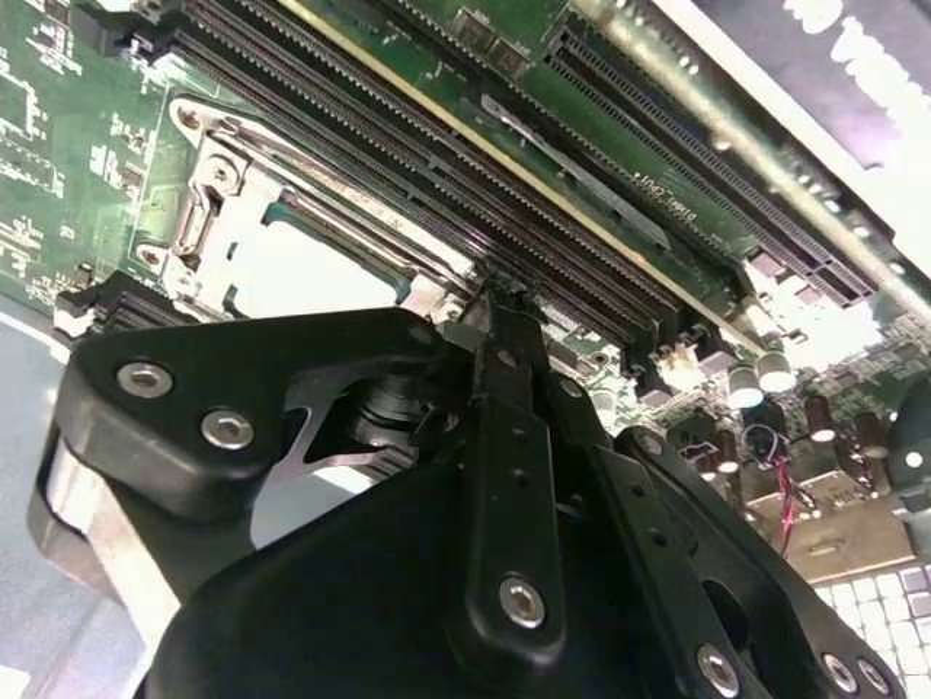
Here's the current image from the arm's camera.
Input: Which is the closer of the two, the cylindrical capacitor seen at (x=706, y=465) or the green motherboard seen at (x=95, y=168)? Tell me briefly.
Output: I'd say the green motherboard.
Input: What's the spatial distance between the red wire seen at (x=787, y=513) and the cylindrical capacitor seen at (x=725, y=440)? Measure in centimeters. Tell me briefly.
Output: My estimate is 2.8 cm.
